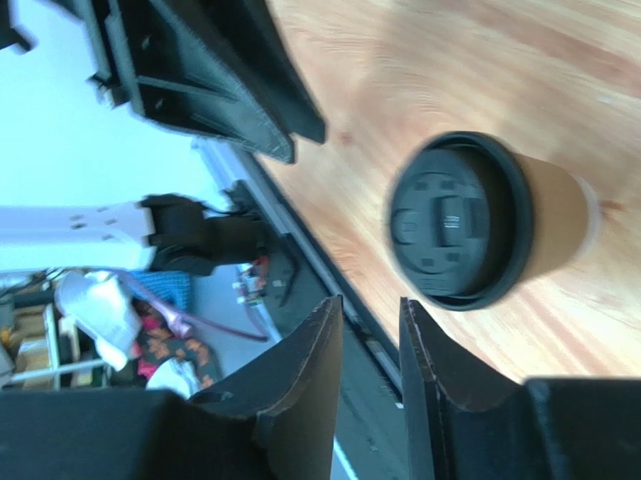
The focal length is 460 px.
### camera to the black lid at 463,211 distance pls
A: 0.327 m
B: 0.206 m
B

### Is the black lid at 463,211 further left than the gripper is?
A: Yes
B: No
B

